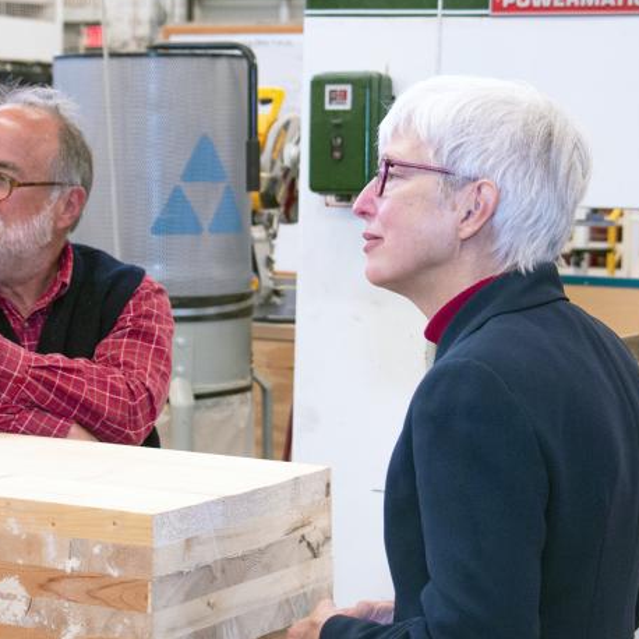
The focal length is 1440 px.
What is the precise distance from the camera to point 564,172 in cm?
137

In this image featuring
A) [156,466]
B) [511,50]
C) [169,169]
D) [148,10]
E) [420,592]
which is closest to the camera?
[420,592]

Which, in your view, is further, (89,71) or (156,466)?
(89,71)

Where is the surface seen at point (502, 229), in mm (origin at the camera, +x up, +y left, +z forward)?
(84, -171, 1350)

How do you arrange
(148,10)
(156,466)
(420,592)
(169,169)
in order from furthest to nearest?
(148,10) > (169,169) > (156,466) > (420,592)

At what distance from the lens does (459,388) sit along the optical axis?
4.05 feet

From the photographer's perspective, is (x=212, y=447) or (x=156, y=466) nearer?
(x=156, y=466)

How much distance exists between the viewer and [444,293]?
138cm

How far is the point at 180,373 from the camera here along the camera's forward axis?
3743 millimetres

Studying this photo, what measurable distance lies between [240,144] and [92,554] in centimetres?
240

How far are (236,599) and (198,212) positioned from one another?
7.18ft

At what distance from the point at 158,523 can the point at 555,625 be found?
0.41 m

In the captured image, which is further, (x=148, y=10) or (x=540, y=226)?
(x=148, y=10)

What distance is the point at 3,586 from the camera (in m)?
1.52

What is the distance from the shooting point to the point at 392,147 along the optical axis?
4.61 feet

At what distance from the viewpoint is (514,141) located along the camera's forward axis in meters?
1.35

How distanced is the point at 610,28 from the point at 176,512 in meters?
1.47

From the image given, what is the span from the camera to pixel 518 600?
3.96 ft

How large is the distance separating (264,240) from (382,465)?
8.03 ft

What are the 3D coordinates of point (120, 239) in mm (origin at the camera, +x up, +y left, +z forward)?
(205, 508, 3671)

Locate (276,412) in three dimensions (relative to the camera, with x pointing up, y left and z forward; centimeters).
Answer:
(-30, 14, 470)

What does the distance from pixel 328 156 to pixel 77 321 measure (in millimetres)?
757

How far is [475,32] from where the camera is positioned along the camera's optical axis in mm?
2676
